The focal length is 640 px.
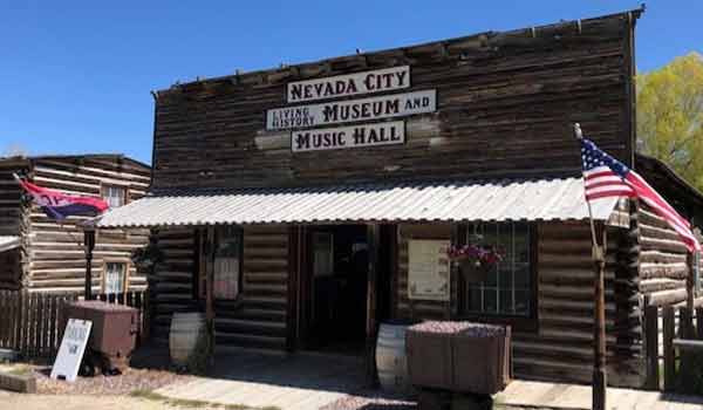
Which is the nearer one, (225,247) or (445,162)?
(445,162)

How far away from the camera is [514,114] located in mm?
9938

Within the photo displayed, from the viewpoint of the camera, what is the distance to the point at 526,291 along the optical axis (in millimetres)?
9352

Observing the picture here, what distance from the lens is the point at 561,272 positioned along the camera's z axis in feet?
29.9

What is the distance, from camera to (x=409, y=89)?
1091cm

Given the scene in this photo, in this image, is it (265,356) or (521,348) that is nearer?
(521,348)

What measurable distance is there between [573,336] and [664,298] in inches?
117

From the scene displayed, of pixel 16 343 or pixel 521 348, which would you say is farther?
pixel 16 343

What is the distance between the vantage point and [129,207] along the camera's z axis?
1259cm

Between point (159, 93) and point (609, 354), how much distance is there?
1014 cm

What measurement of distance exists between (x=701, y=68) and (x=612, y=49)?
98.9 ft

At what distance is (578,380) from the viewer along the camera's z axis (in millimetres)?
8781

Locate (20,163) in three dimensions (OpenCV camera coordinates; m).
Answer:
(-9.00, -1.13, 17.50)

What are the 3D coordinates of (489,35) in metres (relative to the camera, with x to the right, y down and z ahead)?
(2.18, -2.68, 10.20)

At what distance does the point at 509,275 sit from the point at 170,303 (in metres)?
6.92

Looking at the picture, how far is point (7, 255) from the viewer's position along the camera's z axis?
17500 millimetres

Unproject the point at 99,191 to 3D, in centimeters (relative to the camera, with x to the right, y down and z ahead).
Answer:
(-770, -41, 1961)

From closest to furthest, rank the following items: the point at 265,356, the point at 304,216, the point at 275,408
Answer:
the point at 275,408
the point at 304,216
the point at 265,356

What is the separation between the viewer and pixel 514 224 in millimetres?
9500

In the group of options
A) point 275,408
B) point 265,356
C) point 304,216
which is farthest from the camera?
point 265,356

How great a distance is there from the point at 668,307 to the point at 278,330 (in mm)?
6374

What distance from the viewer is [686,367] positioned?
795cm

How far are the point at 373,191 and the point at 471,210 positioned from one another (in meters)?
2.29
